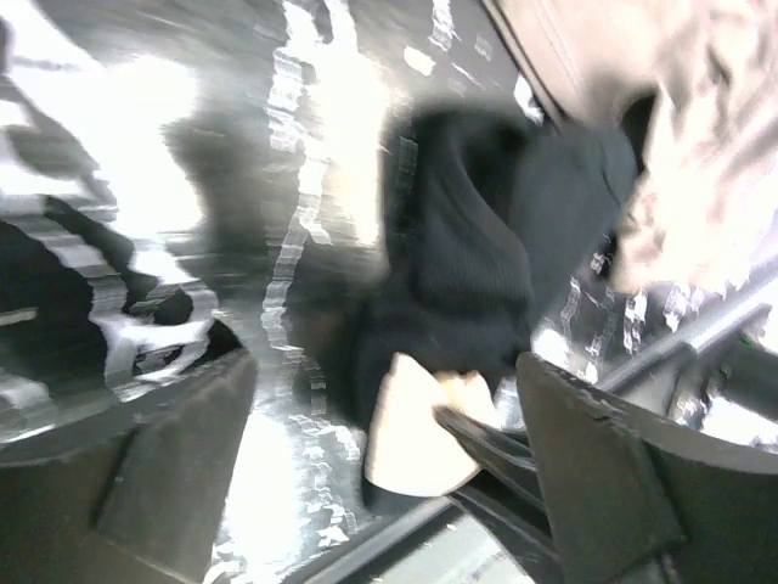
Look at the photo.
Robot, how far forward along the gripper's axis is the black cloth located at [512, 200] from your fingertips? Close to 0.060 m.
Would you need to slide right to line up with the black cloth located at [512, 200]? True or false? true
